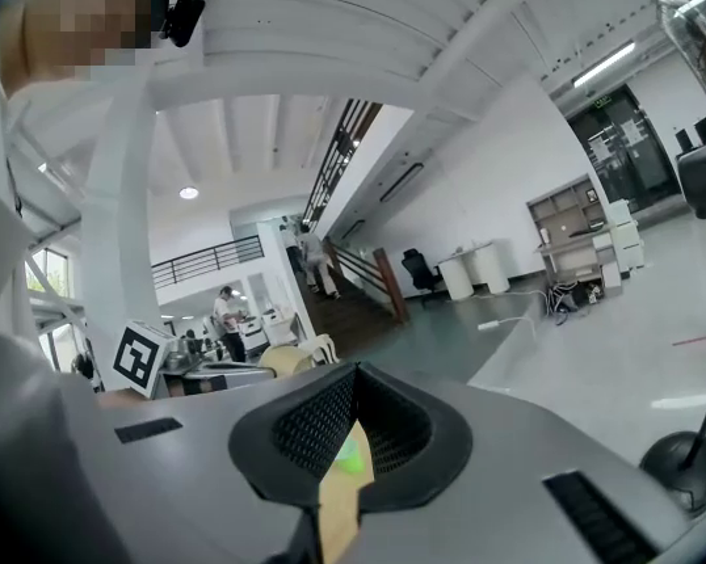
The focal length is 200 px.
Euclidean point (x=407, y=197)–point (x=352, y=185) (m) = 1.39
Euclidean point (x=437, y=206)–point (x=499, y=383) (m) = 3.18
Euclidean point (x=416, y=156)–point (x=494, y=105) (m) = 1.57
point (x=494, y=105) depth estimate (m) = 1.80
estimated depth of point (x=437, y=206) (m) = 3.43
camera range to point (x=416, y=156) (m) = 3.09
point (x=352, y=185) depth estimate (m) = 3.29
point (x=499, y=383) camera distance (m) = 1.25
